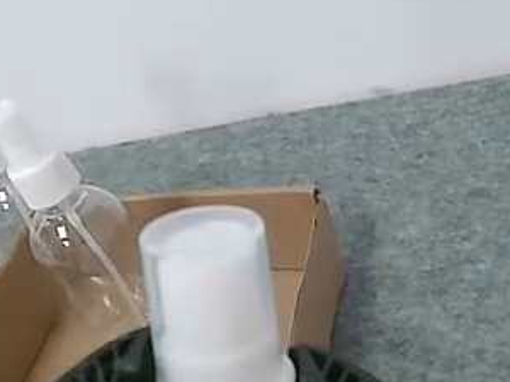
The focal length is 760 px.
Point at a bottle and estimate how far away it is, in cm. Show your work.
Location: (80, 230)
Opposite edges: (29, 230), (116, 197)
Size in the image = sqrt((116 - 29)^2 + (230 - 197)^2) = 93 px
Physical size: about 4.8 cm
Distance = focal length * physical size / size in the image = 760 * 4.8 / 93 = 39.2 cm
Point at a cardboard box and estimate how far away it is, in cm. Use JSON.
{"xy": [21, 342], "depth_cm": 44.5}
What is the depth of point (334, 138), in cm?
57.5
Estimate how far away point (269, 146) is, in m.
0.60
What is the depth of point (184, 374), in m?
0.12
